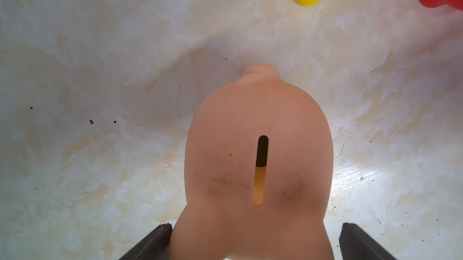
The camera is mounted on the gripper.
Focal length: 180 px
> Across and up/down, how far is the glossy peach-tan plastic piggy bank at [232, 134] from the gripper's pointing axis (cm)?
1.1 left and 4.6 up
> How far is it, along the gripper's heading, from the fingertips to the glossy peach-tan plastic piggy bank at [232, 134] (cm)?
1.8
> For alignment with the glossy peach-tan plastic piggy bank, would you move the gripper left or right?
left
